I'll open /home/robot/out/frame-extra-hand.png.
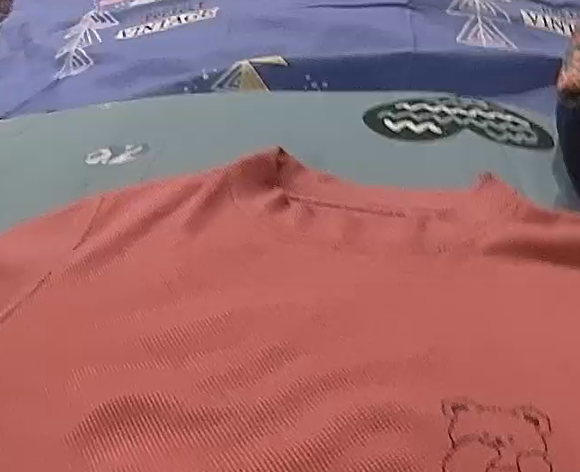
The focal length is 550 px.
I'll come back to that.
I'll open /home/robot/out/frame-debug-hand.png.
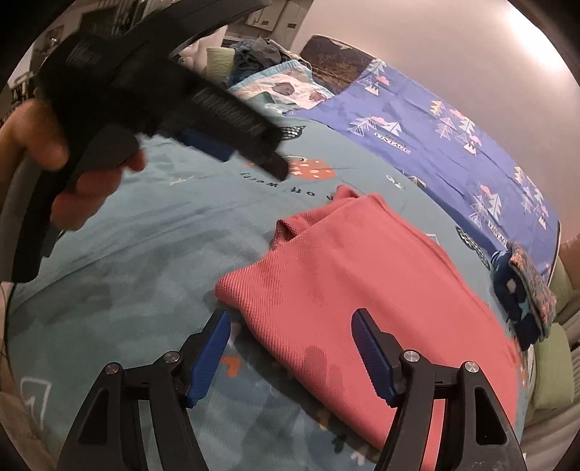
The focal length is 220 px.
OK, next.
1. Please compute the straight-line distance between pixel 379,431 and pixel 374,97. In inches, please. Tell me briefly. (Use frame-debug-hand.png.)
The Euclidean distance from pixel 379,431 to pixel 374,97 measures 49.8in.
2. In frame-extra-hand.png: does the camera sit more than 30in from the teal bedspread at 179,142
no
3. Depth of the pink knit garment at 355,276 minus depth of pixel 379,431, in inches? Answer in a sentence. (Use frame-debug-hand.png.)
The difference in camera distance, the pink knit garment at 355,276 minus pixel 379,431, is 3.1in.
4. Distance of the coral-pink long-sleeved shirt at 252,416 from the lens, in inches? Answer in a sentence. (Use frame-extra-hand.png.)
From the look of it, the coral-pink long-sleeved shirt at 252,416 is 7.2in from the camera.
